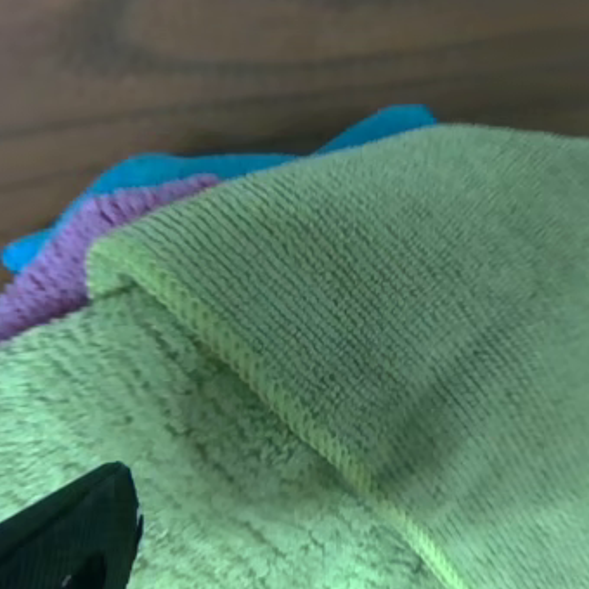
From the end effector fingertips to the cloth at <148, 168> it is 0.127 metres.
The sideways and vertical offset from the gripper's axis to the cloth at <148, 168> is 0.069 metres left and 0.037 metres up.
